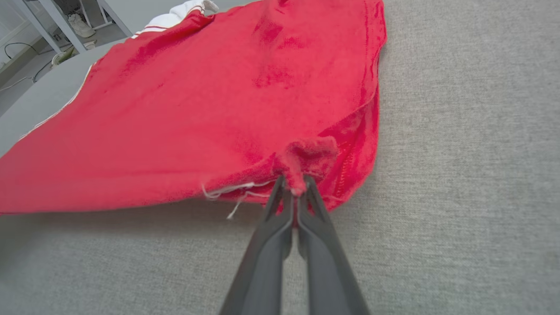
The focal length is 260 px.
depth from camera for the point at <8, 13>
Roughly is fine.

213 cm

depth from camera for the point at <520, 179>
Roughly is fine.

12 cm

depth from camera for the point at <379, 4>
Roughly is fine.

22 cm

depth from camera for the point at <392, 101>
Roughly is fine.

18 cm

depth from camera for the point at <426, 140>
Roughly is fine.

15 cm

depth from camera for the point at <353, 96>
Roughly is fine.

17 cm

